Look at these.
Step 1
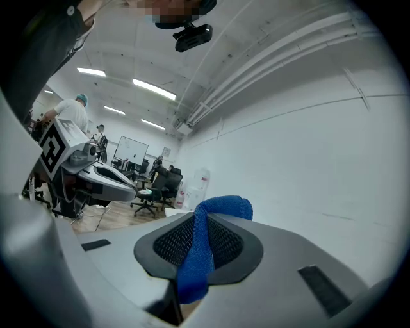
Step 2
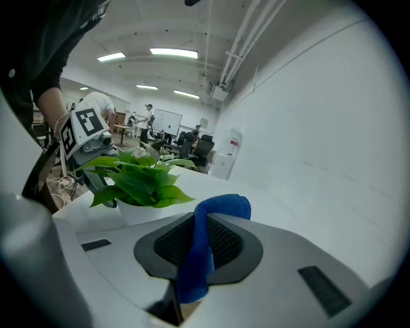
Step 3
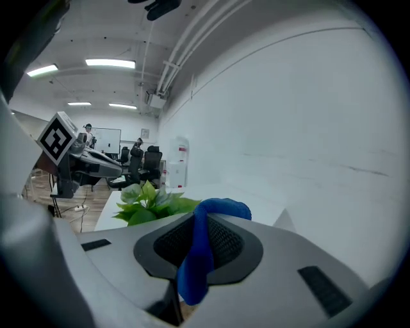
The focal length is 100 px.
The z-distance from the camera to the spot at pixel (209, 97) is one hundred twenty centimetres.
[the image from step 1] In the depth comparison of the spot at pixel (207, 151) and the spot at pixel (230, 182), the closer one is the spot at pixel (230, 182).
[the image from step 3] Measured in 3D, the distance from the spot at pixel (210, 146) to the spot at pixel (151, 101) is three hundred forty-two centimetres.
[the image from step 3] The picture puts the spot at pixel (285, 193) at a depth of fifty-one centimetres.
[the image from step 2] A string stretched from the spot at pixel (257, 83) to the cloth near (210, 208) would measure two hundred two centimetres.
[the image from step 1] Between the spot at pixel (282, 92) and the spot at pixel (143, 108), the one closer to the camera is the spot at pixel (282, 92).
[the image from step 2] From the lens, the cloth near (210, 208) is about ten centimetres away.
